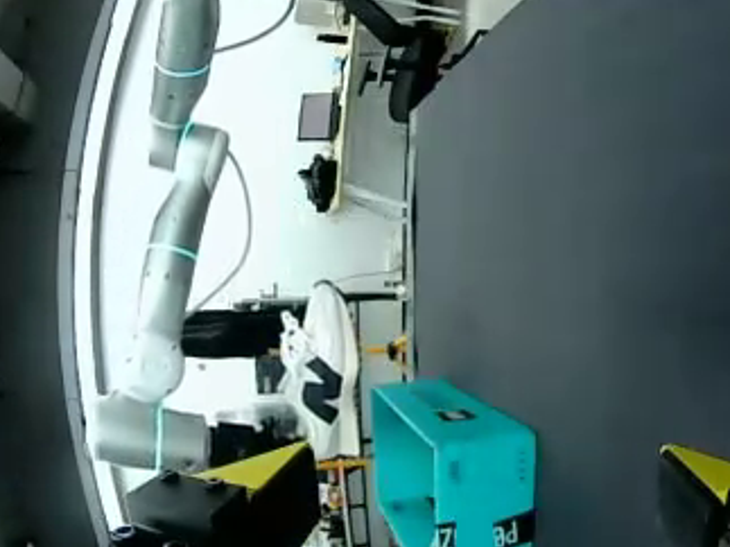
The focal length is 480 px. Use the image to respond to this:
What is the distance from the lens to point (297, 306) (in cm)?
298.3

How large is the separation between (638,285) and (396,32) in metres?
2.402

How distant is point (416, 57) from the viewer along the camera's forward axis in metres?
2.374

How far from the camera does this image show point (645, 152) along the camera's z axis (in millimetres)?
419

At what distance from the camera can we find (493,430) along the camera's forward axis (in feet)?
2.130

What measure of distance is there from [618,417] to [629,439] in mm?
30

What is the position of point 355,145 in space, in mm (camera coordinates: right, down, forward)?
(-91, -936, 3461)

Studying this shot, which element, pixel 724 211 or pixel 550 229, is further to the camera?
pixel 550 229

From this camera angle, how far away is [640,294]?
430mm

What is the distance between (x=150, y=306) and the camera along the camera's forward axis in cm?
69.1

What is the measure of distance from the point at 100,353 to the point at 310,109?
2.339 metres

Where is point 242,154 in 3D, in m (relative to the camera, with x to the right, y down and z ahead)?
(-0.913, -0.837, 3.323)

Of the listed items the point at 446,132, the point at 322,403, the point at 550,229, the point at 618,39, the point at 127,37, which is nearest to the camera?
the point at 618,39

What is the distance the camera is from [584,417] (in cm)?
51.8

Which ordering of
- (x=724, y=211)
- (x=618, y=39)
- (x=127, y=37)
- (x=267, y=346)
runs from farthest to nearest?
(x=127, y=37), (x=267, y=346), (x=618, y=39), (x=724, y=211)

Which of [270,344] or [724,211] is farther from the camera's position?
[270,344]

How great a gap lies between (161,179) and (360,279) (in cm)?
167.0

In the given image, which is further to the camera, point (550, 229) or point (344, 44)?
point (344, 44)

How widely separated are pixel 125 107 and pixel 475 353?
3444 mm

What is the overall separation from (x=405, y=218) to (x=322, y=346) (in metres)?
2.868

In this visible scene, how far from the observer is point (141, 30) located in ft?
10.446

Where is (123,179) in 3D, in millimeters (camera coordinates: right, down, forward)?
(-1851, -671, 3211)

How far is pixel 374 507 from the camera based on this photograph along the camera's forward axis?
11.661ft
